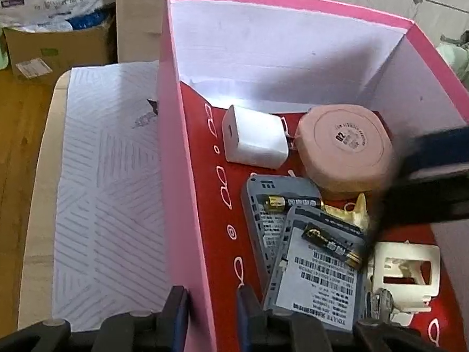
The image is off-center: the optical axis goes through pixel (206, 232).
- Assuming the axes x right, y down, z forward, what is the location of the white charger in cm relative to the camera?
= (3.1, -4.5, 27.9)
